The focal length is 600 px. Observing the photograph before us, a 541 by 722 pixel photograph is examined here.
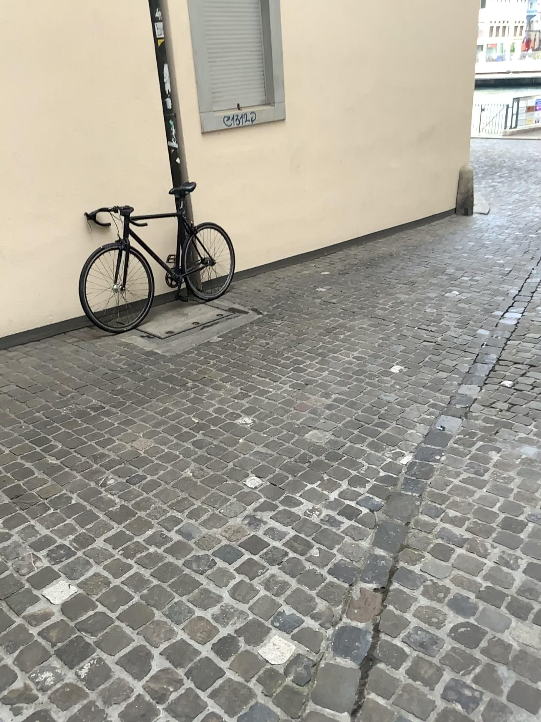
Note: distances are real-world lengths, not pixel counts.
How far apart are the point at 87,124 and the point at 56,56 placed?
1.54 ft

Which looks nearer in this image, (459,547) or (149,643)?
(149,643)

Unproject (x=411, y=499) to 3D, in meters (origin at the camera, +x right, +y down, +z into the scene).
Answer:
(0.60, 0.62, 2.53)

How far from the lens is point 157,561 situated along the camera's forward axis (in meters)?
2.20

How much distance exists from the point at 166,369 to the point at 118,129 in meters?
1.98

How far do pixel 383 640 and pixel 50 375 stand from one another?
275cm

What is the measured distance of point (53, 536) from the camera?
92.1 inches

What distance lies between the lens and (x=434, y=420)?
10.5ft

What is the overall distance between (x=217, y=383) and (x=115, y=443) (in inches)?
33.6

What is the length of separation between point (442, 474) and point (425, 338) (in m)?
1.76

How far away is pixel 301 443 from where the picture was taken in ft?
9.89

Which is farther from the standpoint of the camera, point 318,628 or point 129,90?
point 129,90

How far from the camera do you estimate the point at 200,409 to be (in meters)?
3.38

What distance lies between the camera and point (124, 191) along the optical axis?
4734 millimetres

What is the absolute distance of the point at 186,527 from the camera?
239cm

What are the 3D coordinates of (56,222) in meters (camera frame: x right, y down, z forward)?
(-1.54, -0.94, 4.35)

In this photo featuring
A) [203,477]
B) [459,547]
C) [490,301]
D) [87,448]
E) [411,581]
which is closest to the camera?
[411,581]

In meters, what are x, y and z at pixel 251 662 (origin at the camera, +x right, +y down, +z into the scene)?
(-0.06, 0.92, 1.79)

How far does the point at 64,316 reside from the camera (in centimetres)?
460

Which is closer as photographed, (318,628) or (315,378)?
(318,628)

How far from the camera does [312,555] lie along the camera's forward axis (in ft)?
7.29

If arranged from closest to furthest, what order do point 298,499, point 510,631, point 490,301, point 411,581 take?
1. point 510,631
2. point 411,581
3. point 298,499
4. point 490,301

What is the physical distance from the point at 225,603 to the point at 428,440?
4.70ft
